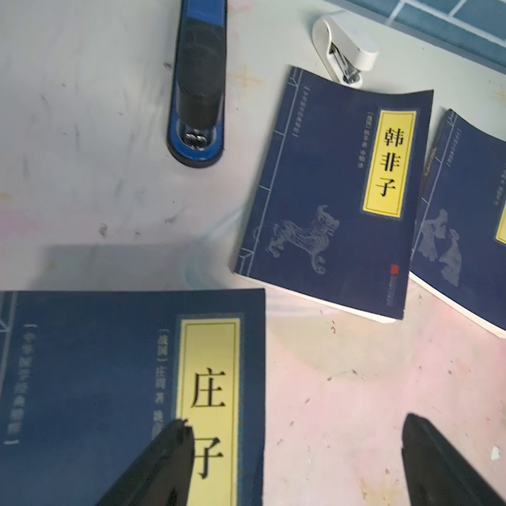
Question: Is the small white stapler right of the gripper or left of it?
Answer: The small white stapler? right.

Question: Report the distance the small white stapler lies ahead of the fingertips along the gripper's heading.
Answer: Around 10.1 inches to go.

